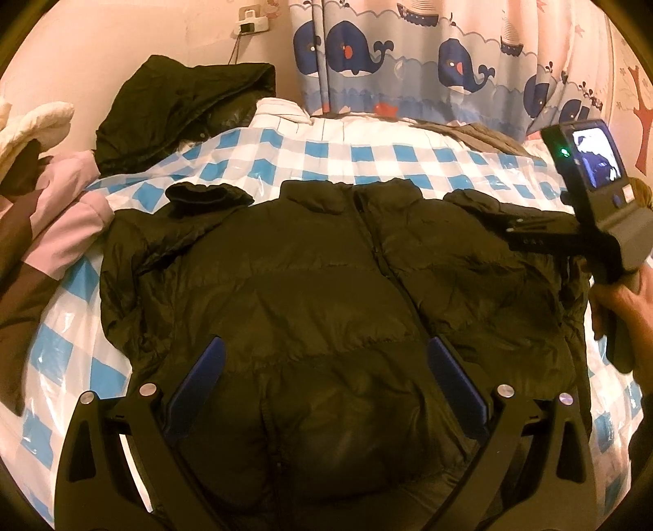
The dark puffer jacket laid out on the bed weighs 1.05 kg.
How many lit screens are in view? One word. One
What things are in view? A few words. Jackets, checked bed cover, patterned curtain, handheld device, gripper
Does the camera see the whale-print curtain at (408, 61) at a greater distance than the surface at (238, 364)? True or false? true
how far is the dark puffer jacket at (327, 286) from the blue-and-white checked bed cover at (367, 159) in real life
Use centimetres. around 41.2 centimeters
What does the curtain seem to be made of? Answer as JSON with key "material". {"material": "fabric"}
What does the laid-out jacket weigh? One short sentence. The jacket weighs 1.05 kg.
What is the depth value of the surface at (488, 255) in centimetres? around 27.3 centimeters
